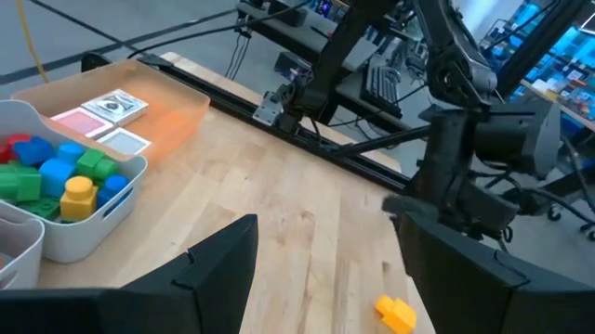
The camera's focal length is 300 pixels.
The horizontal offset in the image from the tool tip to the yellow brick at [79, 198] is 268 millimeters left.
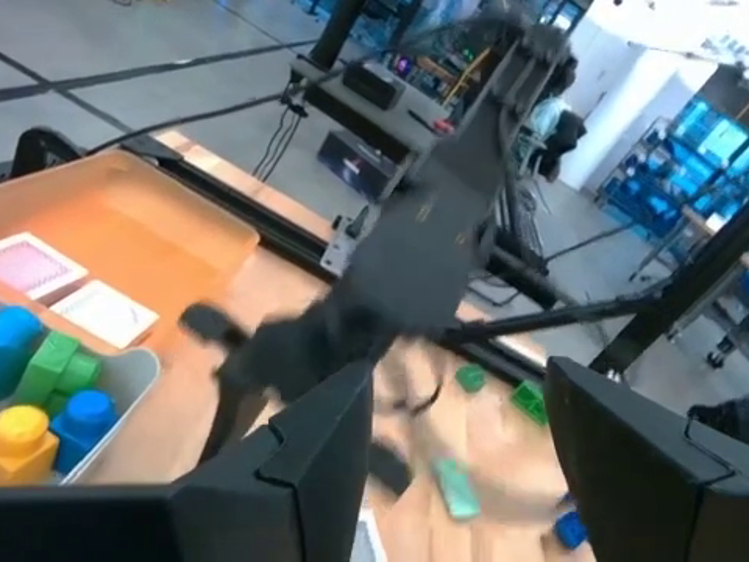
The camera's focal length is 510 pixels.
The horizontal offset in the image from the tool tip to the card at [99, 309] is 279 millimeters left.
